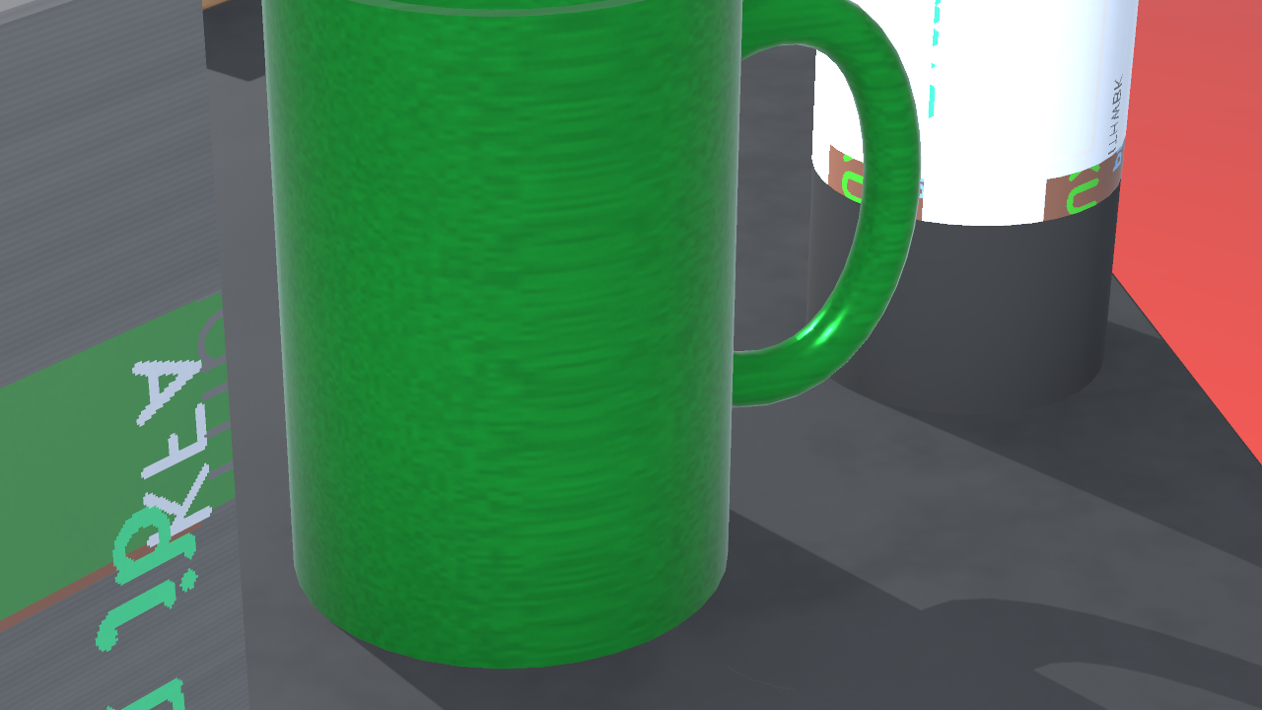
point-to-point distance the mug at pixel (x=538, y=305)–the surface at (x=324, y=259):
36 millimeters.
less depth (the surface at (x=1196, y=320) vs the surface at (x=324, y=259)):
The surface at (x=324, y=259).
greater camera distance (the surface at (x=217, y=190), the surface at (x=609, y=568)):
The surface at (x=217, y=190).
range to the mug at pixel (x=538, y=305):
425 millimeters.
